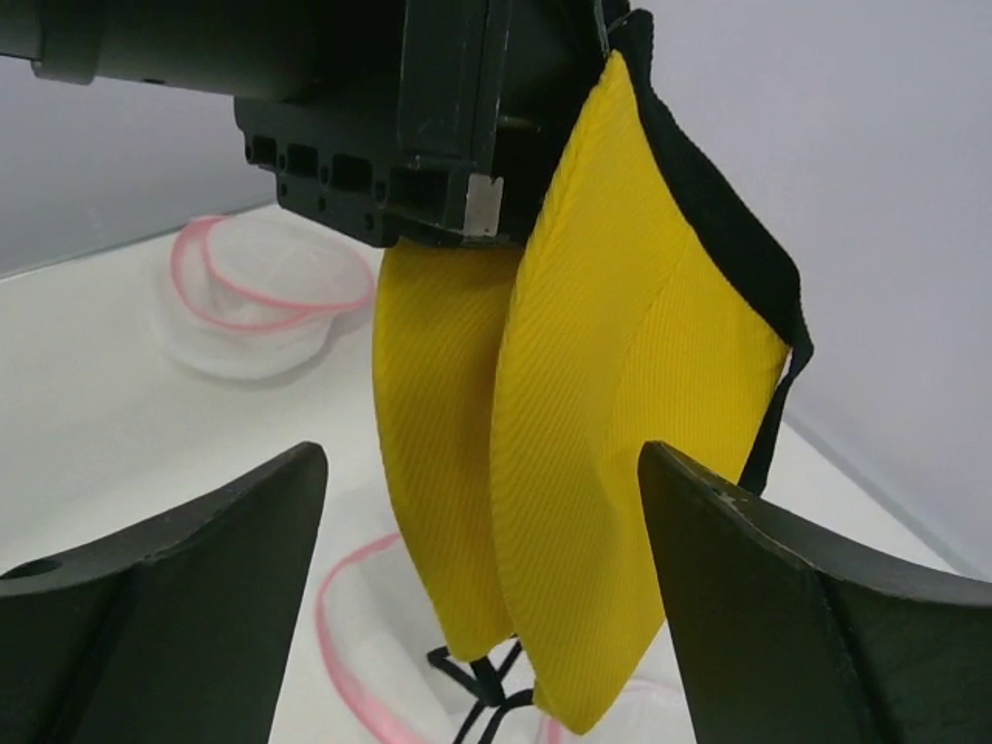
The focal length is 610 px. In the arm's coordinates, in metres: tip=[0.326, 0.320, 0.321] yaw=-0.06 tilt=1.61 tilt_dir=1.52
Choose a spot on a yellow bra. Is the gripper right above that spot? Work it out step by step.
Yellow bra: at (642, 321)
Where the gripper would land: (480, 459)
Offset right in the picture ~ 0.040 m
Offset up in the picture ~ 0.035 m
Picture right, in the arm's axes = (cos(yaw), sin(yaw)) = (cos(-0.06), sin(-0.06)) = (0.998, -0.060)
Picture up, in the arm's axes = (-sin(yaw), cos(yaw)) = (0.060, 0.998)
Move = offset right * picture right + offset up * picture up = 0.040 * (0.998, -0.060) + 0.035 * (0.060, 0.998) = (0.042, 0.033) m
Target = tip + move = (0.326, 0.320) + (0.042, 0.033) = (0.368, 0.353) m
Distance to move = sqrt(0.042**2 + 0.033**2) = 0.053 m
Lined up (within 0.02 m)? 0.053 >= 0.02, so no
